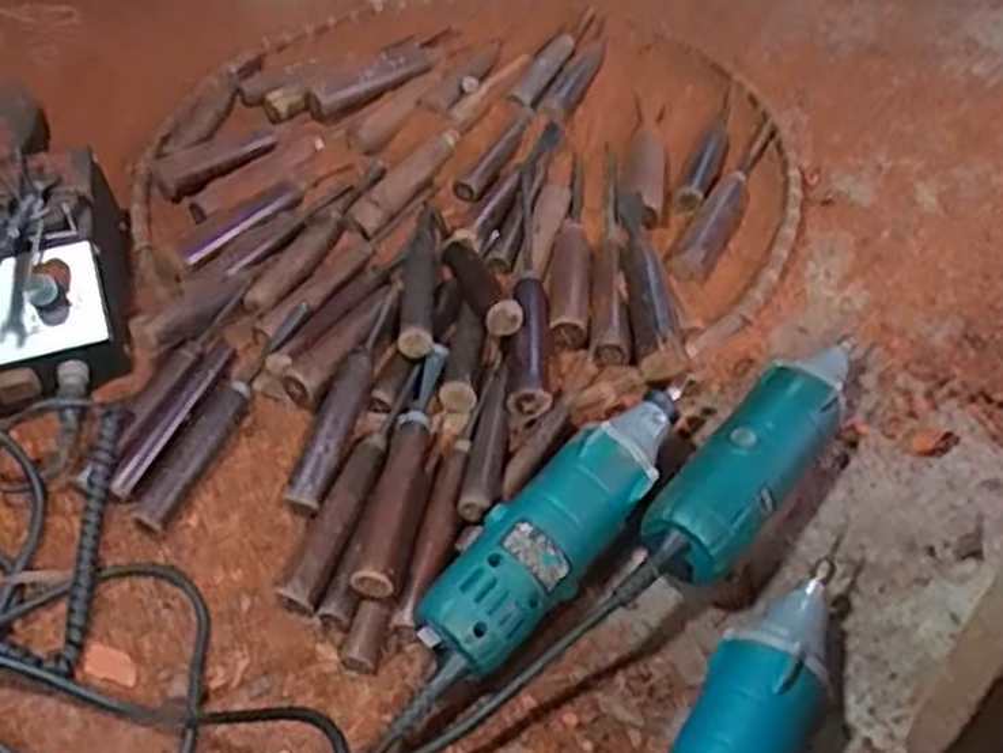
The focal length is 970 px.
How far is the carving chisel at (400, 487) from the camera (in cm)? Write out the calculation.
Edge pixels: (441, 345), (369, 599)
Physical span ≈ 15.3 cm
Apparent span = sqrt((441 - 369)^2 + (599 - 345)^2) = 264 px
Depth = focal length * physical span / apparent span = 970 * 15.3 / 264 = 56.2 cm
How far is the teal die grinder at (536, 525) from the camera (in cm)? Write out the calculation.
Edge pixels: (425, 644), (678, 391)
Physical span ≈ 19.7 cm
Apparent span = sqrt((678 - 425)^2 + (644 - 391)^2) = 358 px
Depth = focal length * physical span / apparent span = 970 * 19.7 / 358 = 53.4 cm
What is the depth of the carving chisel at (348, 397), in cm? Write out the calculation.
Edge pixels: (396, 282), (297, 510)
Physical span ≈ 15.5 cm
Apparent span = sqrt((396 - 297)^2 + (510 - 282)^2) = 249 px
Depth = focal length * physical span / apparent span = 970 * 15.5 / 249 = 60.4 cm
